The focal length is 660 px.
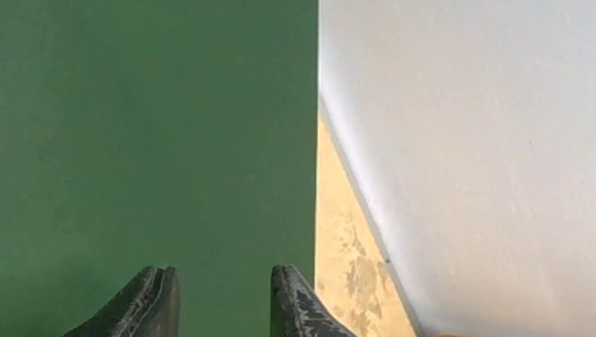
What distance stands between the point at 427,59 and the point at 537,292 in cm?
20.1

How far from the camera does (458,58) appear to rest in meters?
0.408

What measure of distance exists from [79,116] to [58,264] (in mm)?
45

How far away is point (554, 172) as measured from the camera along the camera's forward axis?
42.3 centimetres

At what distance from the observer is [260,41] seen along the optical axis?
26.4 centimetres

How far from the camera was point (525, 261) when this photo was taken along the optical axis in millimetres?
483

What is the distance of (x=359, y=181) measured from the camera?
50.2 cm

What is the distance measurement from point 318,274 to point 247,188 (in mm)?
206

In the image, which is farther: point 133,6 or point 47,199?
point 133,6

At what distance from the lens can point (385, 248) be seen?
0.534 metres

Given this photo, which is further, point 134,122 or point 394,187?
point 394,187

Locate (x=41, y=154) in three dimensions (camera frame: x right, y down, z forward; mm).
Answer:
(-74, -4, 185)

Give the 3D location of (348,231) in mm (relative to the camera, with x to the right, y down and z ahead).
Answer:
(36, 46, 477)

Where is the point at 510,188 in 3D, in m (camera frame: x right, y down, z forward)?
(0.141, 0.014, 0.449)

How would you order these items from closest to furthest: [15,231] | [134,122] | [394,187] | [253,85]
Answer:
[15,231] → [134,122] → [253,85] → [394,187]

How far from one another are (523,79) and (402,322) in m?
0.234

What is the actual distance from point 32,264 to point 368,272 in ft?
1.140

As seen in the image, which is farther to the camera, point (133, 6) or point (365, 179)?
point (365, 179)

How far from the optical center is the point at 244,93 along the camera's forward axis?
0.255m

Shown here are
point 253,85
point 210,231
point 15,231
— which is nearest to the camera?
point 15,231

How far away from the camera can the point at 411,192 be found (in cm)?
49.4

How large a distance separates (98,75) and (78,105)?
1.3cm

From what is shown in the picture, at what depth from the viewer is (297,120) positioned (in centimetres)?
28.0
